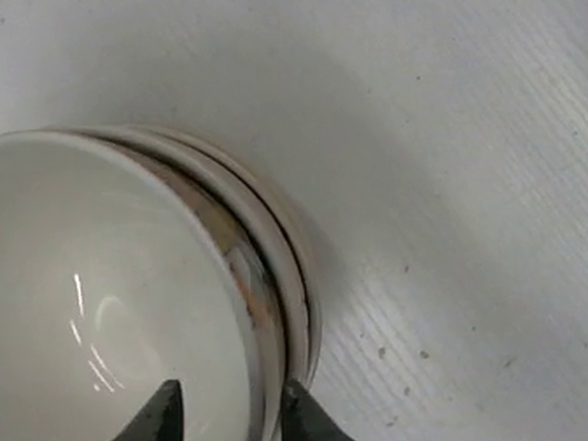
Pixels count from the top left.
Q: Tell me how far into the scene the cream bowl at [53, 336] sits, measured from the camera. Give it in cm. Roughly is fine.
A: It's 23 cm away.
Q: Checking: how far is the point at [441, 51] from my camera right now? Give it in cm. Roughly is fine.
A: Estimated at 24 cm.
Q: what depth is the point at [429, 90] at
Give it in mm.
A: About 243 mm.
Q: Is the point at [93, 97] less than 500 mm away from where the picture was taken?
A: yep
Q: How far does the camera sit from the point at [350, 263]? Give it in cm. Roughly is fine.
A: I'd say 26 cm.
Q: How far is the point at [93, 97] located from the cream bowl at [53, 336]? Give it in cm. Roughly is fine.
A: I get 10 cm.
